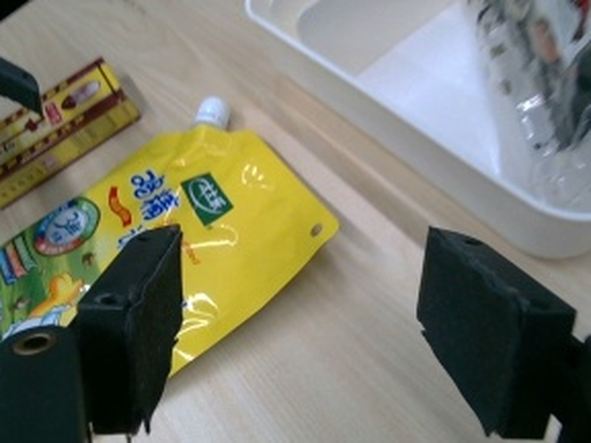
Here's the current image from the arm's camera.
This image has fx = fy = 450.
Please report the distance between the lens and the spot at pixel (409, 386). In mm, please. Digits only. 189
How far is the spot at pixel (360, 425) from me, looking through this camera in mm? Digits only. 185
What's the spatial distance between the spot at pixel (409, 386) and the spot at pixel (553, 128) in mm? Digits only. 120
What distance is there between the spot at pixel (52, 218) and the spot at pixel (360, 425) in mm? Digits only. 208
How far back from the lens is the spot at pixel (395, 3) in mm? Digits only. 263
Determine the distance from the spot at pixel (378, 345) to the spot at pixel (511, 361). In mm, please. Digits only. 132
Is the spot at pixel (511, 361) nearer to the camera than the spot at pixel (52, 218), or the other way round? spot at pixel (511, 361)
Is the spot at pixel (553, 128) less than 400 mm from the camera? Yes
